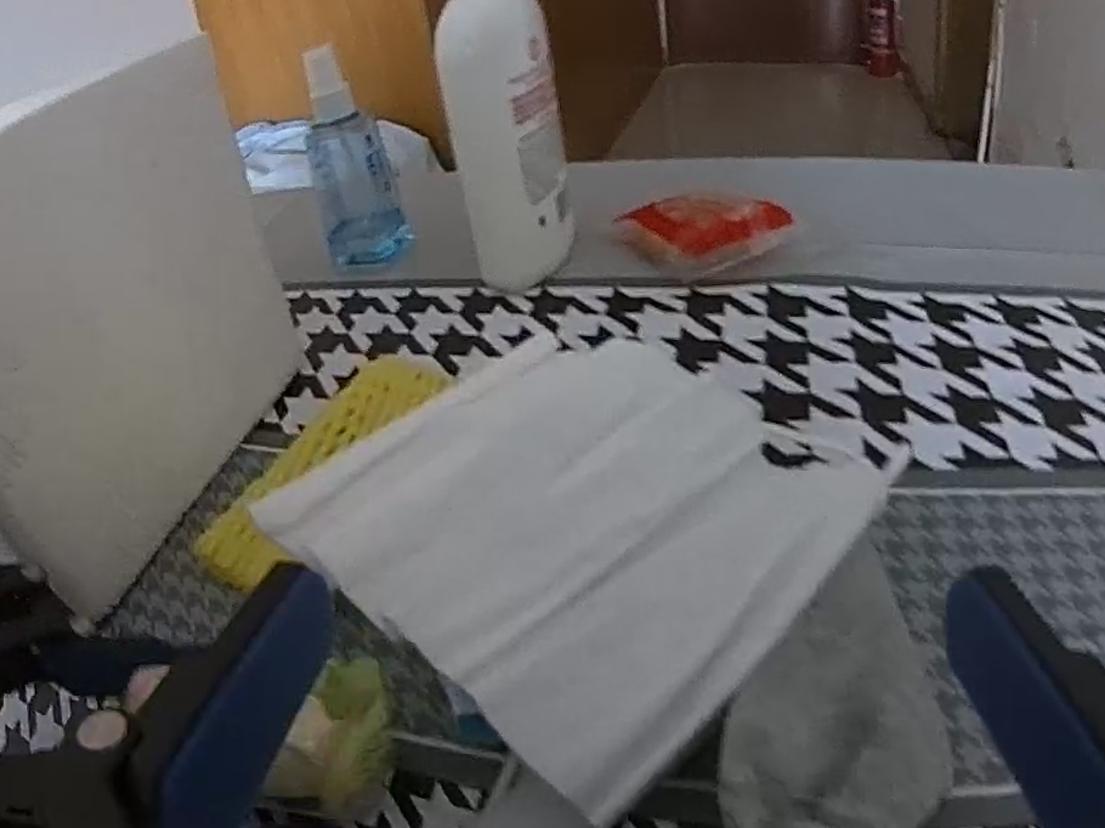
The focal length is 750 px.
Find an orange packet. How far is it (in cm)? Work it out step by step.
Position in the image: (703, 228)
Edge pixels: (628, 245), (792, 216)
Span in the image = sqrt((792 - 628)**2 + (245 - 216)**2) = 167 px
Real span ~ 8.3 cm
Distance = focal length * real span / span in the image = 750 * 8.3 / 167 = 37.3 cm
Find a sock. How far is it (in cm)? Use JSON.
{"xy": [828, 744], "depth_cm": 14.8}
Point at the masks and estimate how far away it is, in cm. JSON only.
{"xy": [585, 538], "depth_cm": 17.8}
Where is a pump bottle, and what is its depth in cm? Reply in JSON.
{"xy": [503, 126], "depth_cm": 31.4}
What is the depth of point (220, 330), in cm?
27.5
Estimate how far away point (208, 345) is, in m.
0.268
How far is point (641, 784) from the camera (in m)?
0.137
